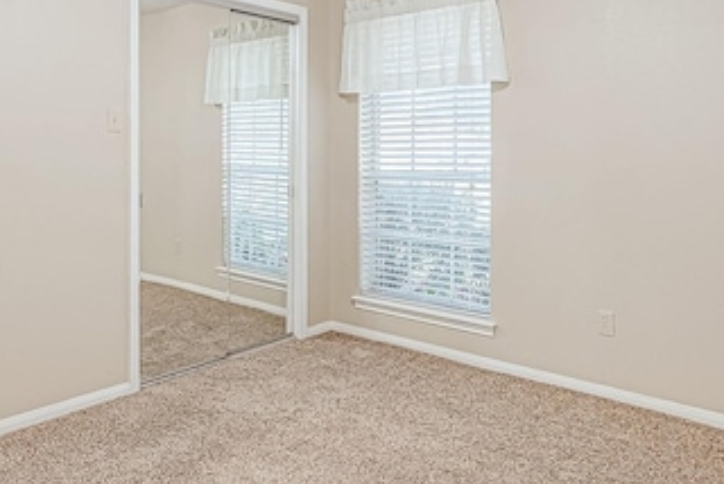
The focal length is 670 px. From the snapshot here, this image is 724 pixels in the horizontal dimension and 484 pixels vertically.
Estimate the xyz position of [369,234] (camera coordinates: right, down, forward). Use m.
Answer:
(0.04, -0.07, 4.37)

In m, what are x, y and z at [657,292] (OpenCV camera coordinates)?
(1.35, 0.21, 3.33)

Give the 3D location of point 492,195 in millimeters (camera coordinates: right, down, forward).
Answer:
(699, -271, 3766)

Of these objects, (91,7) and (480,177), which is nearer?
(91,7)

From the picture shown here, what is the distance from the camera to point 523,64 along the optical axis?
355 cm

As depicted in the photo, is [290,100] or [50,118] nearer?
[50,118]

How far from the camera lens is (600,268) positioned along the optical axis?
347cm

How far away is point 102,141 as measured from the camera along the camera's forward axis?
10.0 feet

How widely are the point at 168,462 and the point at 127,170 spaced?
1.35 meters

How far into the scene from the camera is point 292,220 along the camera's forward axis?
4.30 m

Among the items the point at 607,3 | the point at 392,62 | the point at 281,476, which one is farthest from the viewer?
the point at 392,62

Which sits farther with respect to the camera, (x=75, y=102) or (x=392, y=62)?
(x=392, y=62)

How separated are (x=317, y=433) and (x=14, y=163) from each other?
1731 mm

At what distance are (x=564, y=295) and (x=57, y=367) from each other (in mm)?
2488

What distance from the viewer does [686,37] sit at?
121 inches

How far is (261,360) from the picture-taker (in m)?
3.90

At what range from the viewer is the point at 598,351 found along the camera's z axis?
354 centimetres

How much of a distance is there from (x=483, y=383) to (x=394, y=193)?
4.01 ft

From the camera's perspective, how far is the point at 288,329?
4415 mm

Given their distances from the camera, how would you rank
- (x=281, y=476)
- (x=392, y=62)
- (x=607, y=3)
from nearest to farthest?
(x=281, y=476) < (x=607, y=3) < (x=392, y=62)

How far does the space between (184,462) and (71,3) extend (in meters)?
2.03

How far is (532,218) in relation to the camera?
144 inches

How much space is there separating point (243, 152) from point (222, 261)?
0.80 meters
